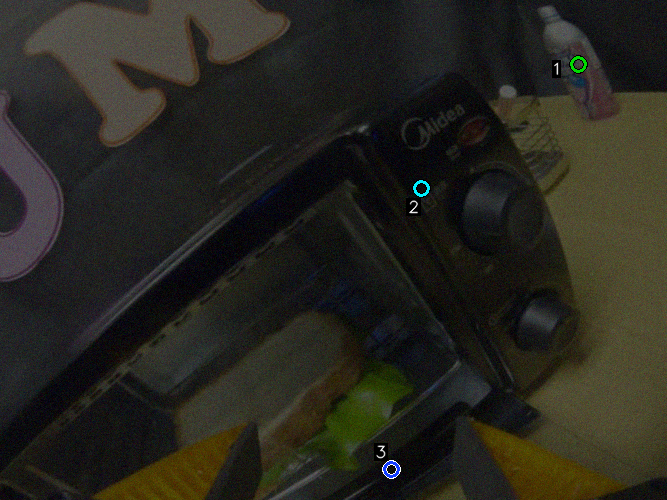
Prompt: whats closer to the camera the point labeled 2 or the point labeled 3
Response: point labeled 2

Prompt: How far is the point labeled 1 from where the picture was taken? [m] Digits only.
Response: 0.375

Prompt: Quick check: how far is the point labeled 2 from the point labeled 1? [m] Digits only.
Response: 0.463

